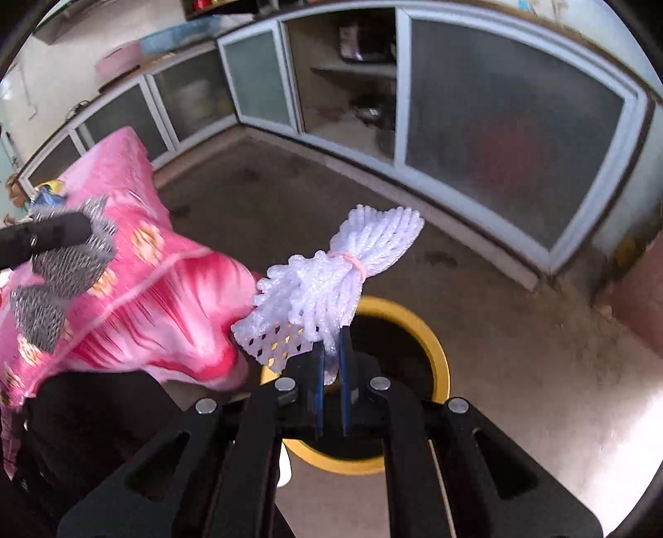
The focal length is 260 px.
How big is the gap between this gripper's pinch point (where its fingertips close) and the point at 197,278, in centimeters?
26.6

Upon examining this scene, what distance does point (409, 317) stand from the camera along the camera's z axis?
15.05 inches

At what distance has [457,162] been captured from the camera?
0.611 meters

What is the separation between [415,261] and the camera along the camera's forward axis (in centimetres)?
76.6

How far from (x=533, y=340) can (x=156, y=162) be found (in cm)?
192.5

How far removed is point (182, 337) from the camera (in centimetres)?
30.3

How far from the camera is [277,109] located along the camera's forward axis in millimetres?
1022

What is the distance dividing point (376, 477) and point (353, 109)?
142.3cm

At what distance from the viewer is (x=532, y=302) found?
2.058 ft

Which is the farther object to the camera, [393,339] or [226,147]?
[226,147]

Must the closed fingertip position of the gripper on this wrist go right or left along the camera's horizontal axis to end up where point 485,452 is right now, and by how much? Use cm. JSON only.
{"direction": "right", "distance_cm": 4.4}

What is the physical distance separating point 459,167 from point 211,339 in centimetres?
72.7

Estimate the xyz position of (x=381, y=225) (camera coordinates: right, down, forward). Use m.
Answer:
(0.034, -0.030, 0.172)

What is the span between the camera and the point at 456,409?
0.210 ft

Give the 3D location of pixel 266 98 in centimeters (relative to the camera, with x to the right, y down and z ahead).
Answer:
(-31.9, -83.8, 101.6)

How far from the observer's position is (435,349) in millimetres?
348

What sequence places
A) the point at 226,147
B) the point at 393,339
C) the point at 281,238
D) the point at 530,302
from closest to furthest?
the point at 393,339 → the point at 530,302 → the point at 281,238 → the point at 226,147

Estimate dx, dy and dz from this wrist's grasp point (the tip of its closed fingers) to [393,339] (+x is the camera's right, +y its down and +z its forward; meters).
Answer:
(0.107, 0.088, 0.300)

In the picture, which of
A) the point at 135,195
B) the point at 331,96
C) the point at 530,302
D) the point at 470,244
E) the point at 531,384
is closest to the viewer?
the point at 135,195

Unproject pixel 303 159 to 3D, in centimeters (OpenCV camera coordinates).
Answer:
(-13.7, -53.7, 116.9)

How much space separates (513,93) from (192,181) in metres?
1.466

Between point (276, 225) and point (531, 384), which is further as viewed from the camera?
point (276, 225)

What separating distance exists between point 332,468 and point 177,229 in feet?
3.593

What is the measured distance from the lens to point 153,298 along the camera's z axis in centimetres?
25.5

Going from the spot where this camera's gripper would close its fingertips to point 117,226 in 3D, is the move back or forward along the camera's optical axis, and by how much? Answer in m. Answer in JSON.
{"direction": "forward", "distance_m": 0.082}

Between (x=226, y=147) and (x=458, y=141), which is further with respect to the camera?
(x=226, y=147)

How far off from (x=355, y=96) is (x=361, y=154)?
0.498 meters
